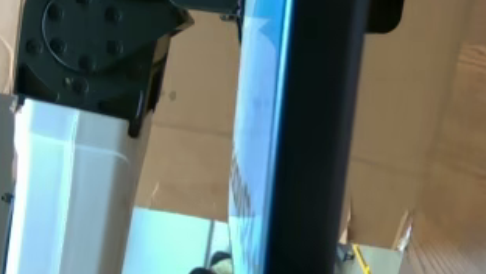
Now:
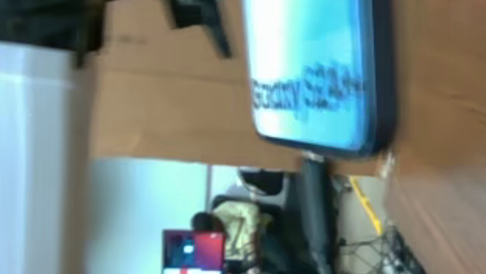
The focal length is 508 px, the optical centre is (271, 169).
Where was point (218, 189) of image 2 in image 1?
[219, 245]
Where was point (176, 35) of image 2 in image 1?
[207, 92]
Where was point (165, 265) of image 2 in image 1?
out of view
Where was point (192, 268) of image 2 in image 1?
out of view
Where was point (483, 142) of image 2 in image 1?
out of view
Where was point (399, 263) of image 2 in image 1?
out of view
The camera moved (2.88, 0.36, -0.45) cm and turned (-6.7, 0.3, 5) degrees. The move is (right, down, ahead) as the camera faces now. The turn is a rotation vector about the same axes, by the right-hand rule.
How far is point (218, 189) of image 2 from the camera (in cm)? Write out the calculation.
In image 1: (219, 245)
Lens distortion: small
With the camera's turn undone = (219, 245) rotated by (6.7, -0.3, -5) degrees = (221, 189)
Parallax in x = 221 - 218 = 3 px, too small to triangulate
Depth ≈ 393.6 cm
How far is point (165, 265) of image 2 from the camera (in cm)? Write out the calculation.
In image 1: out of view, so can't triangulate
Depth ≈ 291.8 cm
